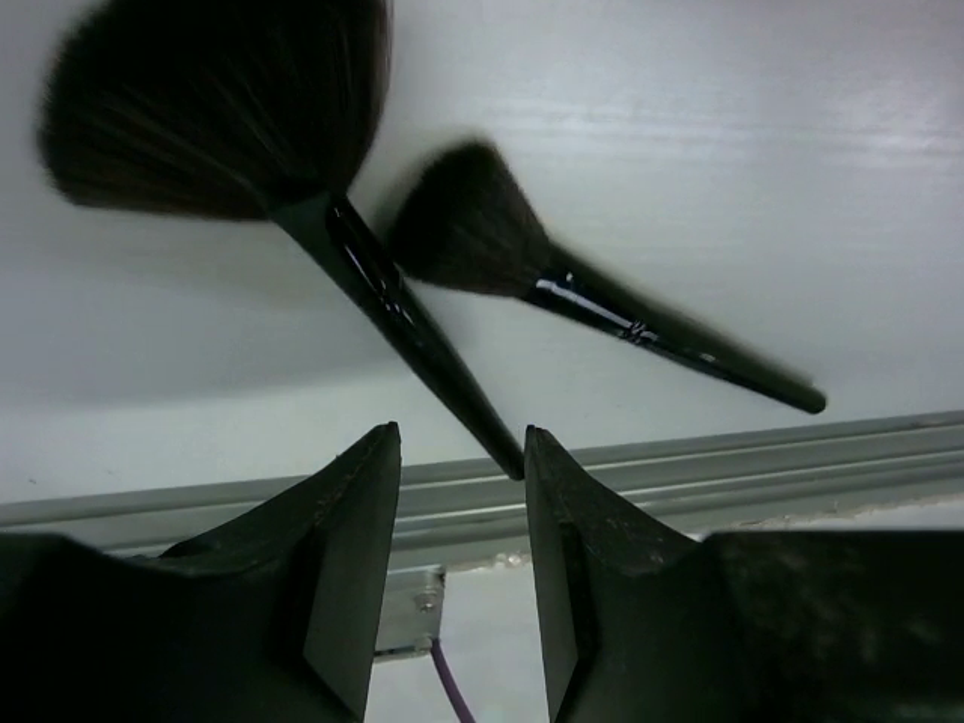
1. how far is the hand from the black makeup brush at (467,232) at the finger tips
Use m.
Around 0.050 meters.
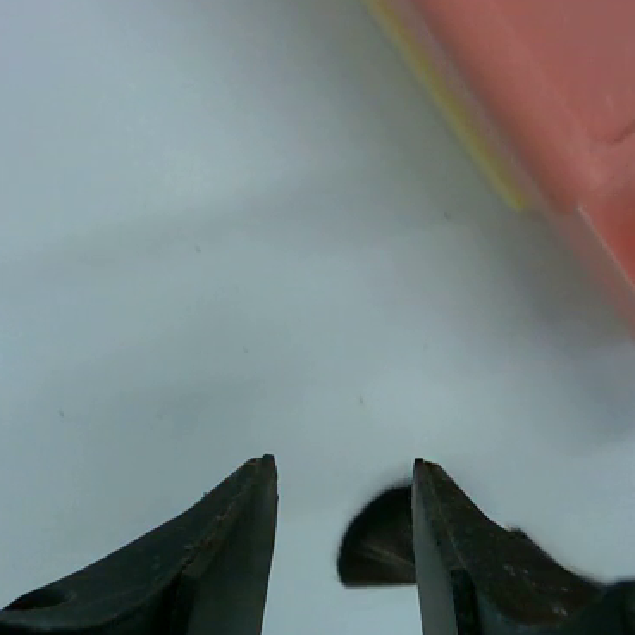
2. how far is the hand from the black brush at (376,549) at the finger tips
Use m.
Around 0.195 meters.
